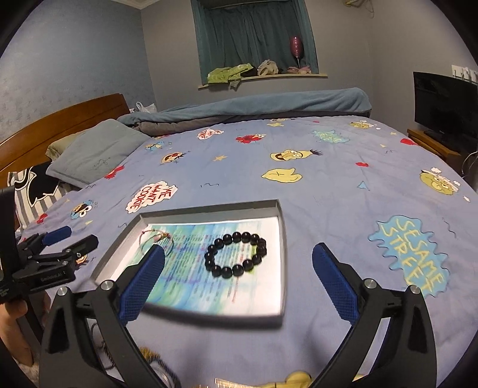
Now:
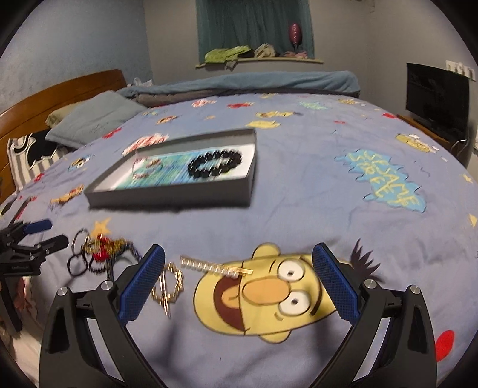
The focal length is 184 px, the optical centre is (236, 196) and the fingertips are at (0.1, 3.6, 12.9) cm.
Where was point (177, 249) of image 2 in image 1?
[210, 373]
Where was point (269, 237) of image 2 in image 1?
[302, 367]
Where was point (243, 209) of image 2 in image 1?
[276, 332]
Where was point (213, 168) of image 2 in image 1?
[236, 266]
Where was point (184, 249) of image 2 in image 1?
[218, 374]
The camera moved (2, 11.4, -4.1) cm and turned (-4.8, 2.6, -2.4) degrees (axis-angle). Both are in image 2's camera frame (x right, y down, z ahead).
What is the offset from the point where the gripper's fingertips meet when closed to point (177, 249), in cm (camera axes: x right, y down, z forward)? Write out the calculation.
Match in image 1: (210, 373)
Lens distortion: too large to triangulate
Depth ≈ 17.3 cm
Right of the camera ≈ -5.9 cm
Down from the camera ≈ 5.4 cm
From the fingertips = (right, down, depth) - fingertips = (-5.9, 5.4, 17.3) - (0.1, 3.6, 12.9) = (-6.0, 1.8, 4.4) cm
Would closing now pinch that exact spot? no
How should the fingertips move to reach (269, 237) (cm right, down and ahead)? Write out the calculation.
Match in image 1: (302, 367)
Lens distortion: too large to triangulate
Depth ≈ 16.3 cm
Right of the camera = (x - centre x) × depth / focal length = (269 - 236) × 16.3 / 184 = 2.9 cm
Down from the camera = (y - centre y) × depth / focal length = (237 - 196) × 16.3 / 184 = 3.6 cm
From the fingertips = (right, down, depth) - fingertips = (2.9, 3.6, 16.3) - (0.1, 3.6, 12.9) = (2.8, 0.0, 3.4) cm
Would closing now pinch that exact spot? no
